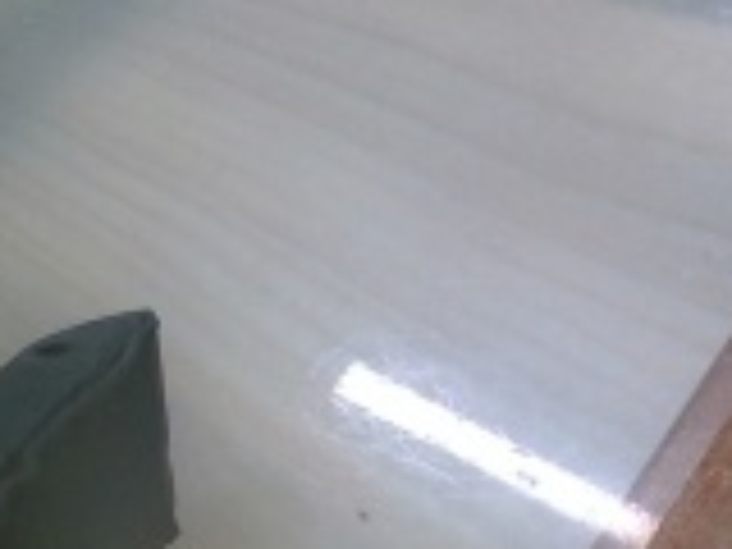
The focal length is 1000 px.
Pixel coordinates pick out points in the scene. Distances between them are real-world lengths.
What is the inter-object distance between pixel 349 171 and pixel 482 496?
7.8 centimetres

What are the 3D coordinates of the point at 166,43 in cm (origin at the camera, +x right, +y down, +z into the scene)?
(-4.8, -5.6, 25.1)

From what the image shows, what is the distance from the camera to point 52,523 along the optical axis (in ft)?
0.249

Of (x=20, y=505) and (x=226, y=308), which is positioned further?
(x=226, y=308)

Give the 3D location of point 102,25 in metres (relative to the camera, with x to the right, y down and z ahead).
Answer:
(-0.067, -0.064, 0.268)

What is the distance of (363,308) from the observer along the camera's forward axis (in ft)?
0.569

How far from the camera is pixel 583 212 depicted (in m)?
0.168

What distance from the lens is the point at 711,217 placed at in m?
0.156

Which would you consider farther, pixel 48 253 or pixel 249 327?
pixel 48 253

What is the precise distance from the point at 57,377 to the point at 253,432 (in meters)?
0.084

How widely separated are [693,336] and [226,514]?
0.077 m

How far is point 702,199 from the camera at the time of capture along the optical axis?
0.520 ft

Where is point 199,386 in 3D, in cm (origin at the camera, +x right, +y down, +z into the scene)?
(-2.9, 2.0, 17.8)

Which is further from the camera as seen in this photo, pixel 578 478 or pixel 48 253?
pixel 48 253

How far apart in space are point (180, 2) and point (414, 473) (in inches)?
6.23

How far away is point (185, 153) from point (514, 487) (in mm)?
115

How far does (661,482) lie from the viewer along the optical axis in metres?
0.121

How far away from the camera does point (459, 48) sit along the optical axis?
0.206 metres

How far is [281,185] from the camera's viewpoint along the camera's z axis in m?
0.202

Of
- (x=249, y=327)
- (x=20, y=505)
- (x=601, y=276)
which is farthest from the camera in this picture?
(x=249, y=327)

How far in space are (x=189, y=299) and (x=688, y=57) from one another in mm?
103

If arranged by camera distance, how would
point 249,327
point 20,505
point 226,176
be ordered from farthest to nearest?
point 226,176 > point 249,327 > point 20,505

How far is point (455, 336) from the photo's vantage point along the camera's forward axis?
0.162 metres
